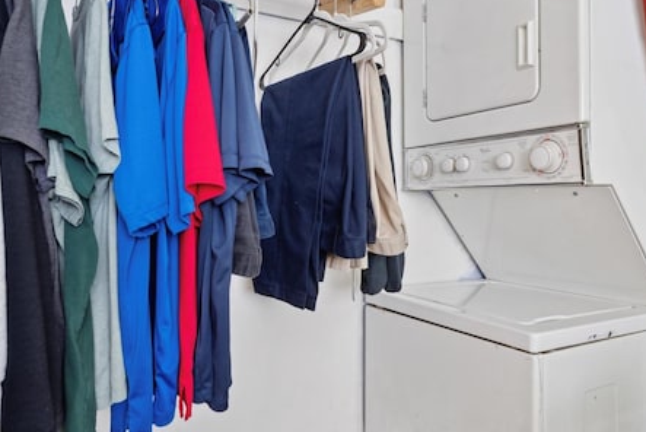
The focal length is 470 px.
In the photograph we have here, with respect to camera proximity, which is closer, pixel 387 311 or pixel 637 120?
pixel 637 120

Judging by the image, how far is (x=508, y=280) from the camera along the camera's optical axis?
1969mm

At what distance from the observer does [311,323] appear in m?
1.87

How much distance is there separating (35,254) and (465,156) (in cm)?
130

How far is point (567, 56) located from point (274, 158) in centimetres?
89

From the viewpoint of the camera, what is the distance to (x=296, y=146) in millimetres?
1390

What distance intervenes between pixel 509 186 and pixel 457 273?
65 cm

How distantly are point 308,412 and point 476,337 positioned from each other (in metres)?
0.83

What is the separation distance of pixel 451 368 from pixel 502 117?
2.68 ft

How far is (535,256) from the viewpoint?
176 cm

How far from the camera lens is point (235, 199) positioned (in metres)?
1.08

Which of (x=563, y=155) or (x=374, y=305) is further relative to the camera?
(x=374, y=305)

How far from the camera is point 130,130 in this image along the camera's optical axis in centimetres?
99

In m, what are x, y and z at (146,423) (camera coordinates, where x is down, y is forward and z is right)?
(0.45, 1.04, -0.38)

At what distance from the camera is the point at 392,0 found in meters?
1.97

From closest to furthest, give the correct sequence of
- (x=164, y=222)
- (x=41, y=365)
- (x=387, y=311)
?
(x=41, y=365) → (x=164, y=222) → (x=387, y=311)

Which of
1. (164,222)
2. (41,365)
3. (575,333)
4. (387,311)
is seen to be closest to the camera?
(41,365)

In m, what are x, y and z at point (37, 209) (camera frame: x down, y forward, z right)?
(-0.01, 0.89, -0.53)

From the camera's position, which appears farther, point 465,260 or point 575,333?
point 465,260

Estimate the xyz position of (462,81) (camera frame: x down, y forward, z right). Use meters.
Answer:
(-0.47, 1.62, 0.49)

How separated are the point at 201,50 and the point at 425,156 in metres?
1.02

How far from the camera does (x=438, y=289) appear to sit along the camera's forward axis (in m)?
1.89

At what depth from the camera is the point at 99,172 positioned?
962mm
